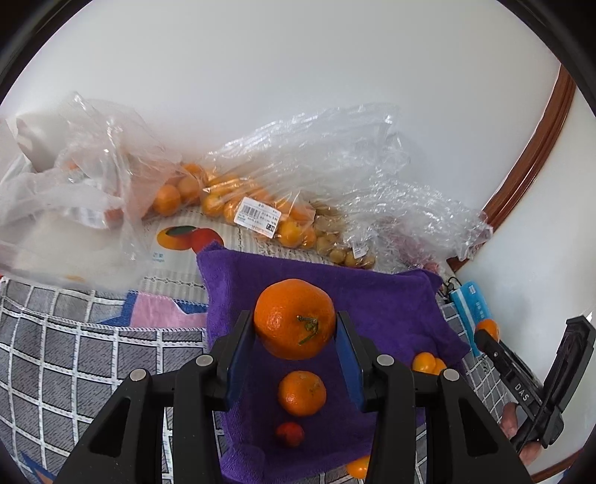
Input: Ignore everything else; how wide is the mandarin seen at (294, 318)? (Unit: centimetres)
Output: 4.0
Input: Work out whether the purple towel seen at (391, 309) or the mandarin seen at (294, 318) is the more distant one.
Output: purple towel
